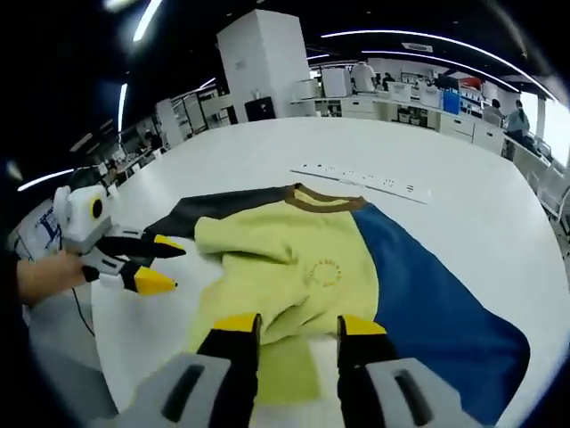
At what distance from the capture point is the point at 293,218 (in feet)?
0.901

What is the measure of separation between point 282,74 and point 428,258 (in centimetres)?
296.7

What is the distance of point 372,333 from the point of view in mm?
80

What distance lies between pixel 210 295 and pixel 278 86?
111.59 inches

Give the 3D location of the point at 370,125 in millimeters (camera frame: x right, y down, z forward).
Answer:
(315, -433, 658)

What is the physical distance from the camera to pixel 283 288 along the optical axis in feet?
0.636

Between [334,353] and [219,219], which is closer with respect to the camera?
[334,353]

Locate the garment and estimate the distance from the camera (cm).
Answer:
[294,267], 21.3 cm

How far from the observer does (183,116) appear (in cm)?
452.7

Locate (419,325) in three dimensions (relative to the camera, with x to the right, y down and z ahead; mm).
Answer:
(118, 92, 132)

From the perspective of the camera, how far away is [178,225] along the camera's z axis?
1.072 ft

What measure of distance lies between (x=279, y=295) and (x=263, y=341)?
0.052m

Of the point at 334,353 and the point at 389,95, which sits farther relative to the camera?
the point at 389,95

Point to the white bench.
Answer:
(463, 205)

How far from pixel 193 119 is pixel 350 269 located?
685.0 cm

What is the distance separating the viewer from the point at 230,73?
2.163 metres

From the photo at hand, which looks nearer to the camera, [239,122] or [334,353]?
[334,353]

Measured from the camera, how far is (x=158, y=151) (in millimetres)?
1135

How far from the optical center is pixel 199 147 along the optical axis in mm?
919
